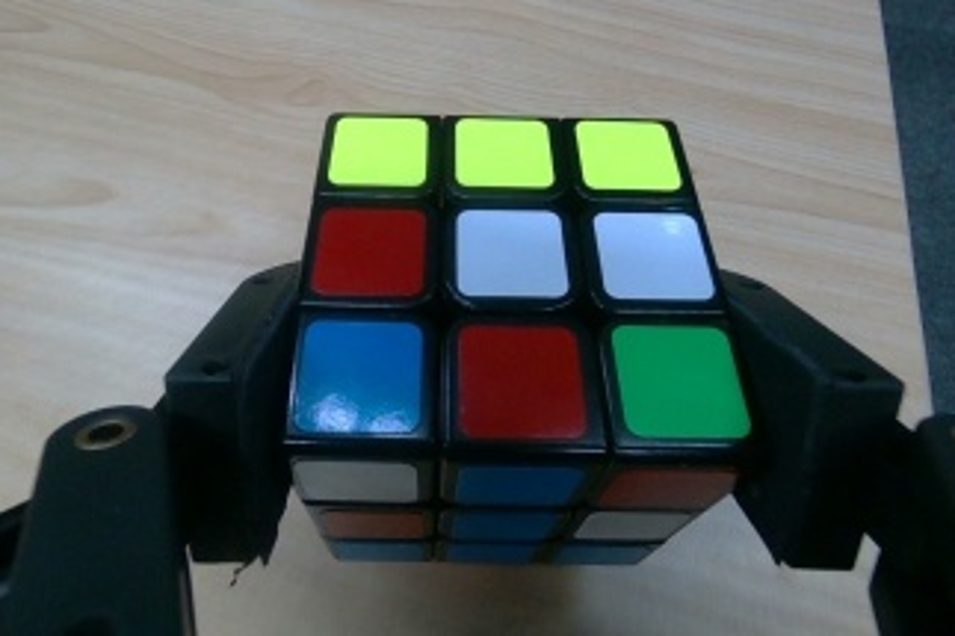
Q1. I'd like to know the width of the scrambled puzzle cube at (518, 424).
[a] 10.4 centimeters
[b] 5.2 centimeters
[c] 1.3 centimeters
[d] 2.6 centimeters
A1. b

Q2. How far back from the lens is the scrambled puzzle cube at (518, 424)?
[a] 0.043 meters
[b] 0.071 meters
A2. b

